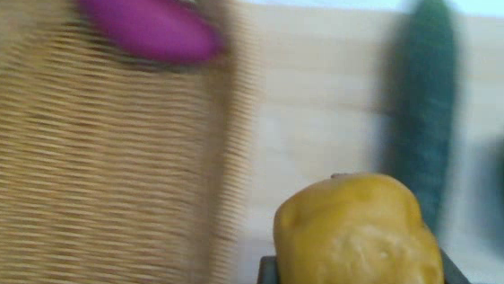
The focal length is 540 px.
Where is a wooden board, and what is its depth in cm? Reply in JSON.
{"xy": [315, 110], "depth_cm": 35.1}
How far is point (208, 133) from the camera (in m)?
0.352
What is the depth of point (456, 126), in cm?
32.2
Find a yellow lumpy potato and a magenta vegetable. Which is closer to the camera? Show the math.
Yellow lumpy potato: pixel (359, 265), depth ~ 14.7 cm
Magenta vegetable: pixel (144, 19), depth ~ 33.7 cm
Depths: 14.7 < 33.7
Answer: yellow lumpy potato
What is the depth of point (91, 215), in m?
0.356
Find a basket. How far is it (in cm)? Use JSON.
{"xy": [81, 225], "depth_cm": 35.6}
